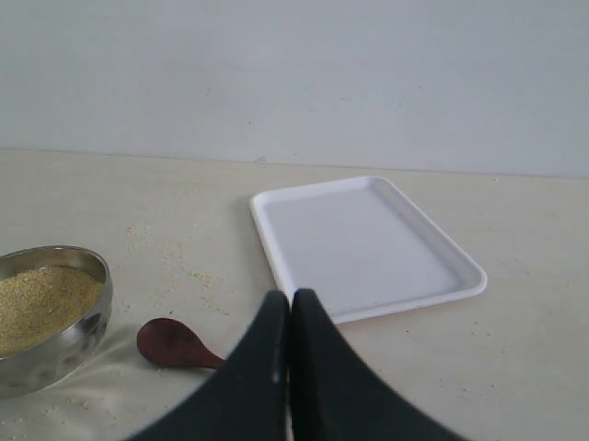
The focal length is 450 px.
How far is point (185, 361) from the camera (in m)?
0.364
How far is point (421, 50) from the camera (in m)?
0.588
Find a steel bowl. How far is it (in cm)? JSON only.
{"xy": [28, 371], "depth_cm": 30.8}
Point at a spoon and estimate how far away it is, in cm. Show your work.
Pixel: (168, 344)
Edge pixels: (179, 366), (181, 322)
Size in the image = √((181 − 179)² + (366 − 322)²) = 44 px
Physical size ≈ 3.8 cm
Distance from the camera = focal length × physical size / size in the image = 450 × 3.8 / 44 = 38.9 cm
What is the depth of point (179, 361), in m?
0.364
